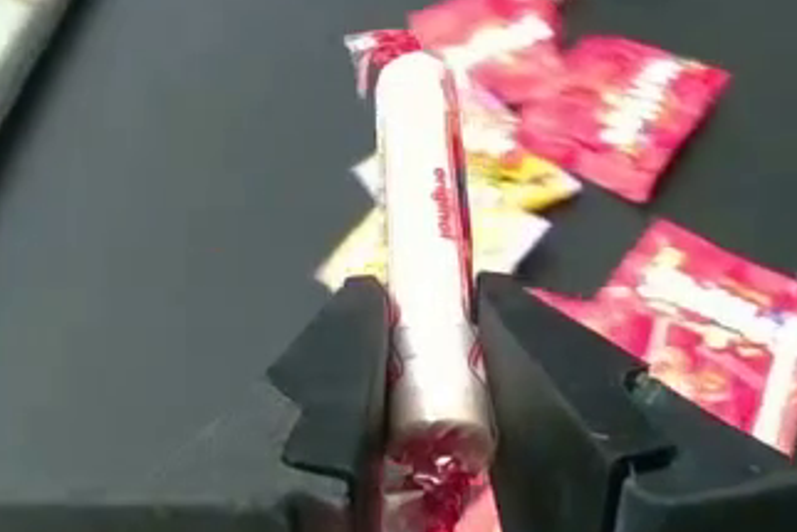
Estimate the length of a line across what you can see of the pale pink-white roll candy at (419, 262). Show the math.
Actual size ≈ 1.0 cm
Opposite edges: (387, 264), (469, 261)
Size in pixels = √((469 - 387)² + (264 - 261)²) = 82 px
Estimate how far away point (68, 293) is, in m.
0.433
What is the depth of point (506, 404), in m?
0.084
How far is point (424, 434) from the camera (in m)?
0.086
